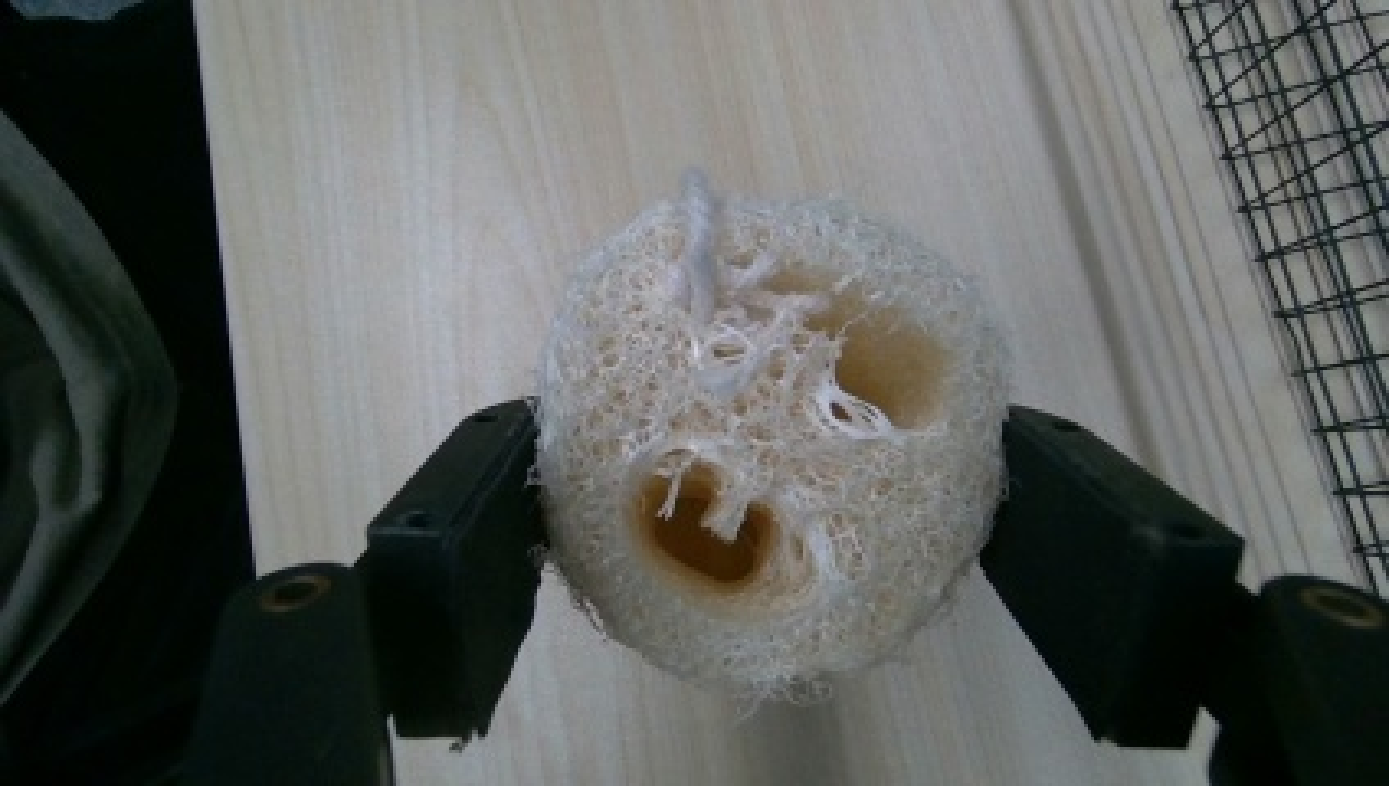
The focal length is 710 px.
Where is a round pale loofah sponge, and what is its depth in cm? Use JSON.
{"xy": [774, 374], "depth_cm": 7.2}
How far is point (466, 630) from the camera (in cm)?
6.7
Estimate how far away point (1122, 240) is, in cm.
16.8
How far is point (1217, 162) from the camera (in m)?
0.170
